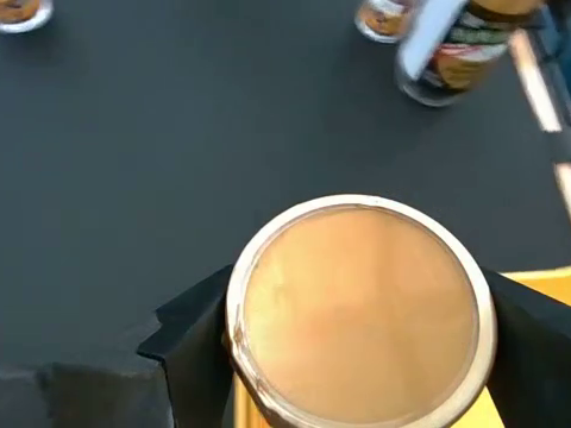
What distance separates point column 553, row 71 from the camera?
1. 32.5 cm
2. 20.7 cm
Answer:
1
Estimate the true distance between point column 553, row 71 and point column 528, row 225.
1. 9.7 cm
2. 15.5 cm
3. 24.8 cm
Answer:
2
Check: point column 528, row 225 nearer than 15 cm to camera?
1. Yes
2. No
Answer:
2
